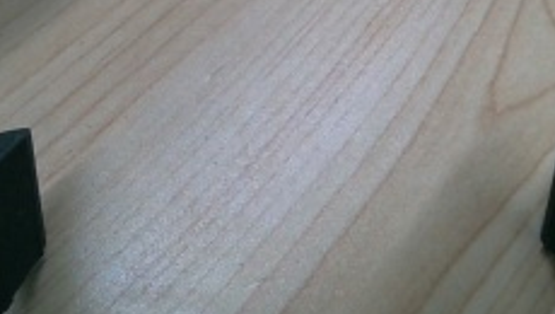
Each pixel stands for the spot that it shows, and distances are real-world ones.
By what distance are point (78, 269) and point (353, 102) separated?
79mm

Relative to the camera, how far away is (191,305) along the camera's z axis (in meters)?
0.119

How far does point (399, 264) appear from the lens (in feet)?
0.410

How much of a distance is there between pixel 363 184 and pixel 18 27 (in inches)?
4.24

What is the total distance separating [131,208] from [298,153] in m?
0.043

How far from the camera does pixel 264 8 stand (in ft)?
0.498

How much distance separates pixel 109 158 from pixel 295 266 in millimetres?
54

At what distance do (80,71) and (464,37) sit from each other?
0.109 meters

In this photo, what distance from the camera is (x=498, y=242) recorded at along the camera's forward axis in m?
0.128

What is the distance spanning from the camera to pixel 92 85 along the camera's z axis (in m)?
0.139

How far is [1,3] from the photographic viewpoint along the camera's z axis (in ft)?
0.489

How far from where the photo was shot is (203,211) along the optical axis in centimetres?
12.7

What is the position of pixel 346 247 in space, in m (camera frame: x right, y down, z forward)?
(0.016, 0.021, 0.126)

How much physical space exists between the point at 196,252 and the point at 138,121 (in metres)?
0.038

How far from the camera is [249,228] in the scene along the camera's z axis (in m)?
0.127

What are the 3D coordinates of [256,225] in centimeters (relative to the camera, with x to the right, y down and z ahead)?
(-0.5, 1.6, 12.7)

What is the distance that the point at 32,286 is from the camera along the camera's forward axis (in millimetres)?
98

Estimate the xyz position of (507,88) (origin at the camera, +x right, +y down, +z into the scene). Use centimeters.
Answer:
(6.2, -1.9, 14.5)
